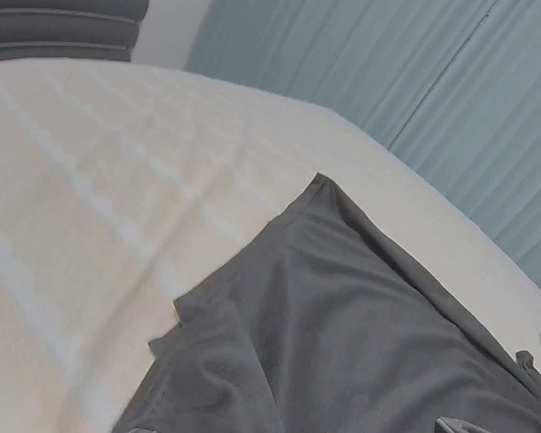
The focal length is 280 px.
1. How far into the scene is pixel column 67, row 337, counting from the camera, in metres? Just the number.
0.113
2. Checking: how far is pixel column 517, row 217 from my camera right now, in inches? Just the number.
47.3
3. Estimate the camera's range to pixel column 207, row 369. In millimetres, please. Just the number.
124
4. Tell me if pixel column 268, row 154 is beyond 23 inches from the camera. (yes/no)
no
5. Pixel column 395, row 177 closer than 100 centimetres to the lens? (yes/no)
yes
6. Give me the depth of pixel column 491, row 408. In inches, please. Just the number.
7.0
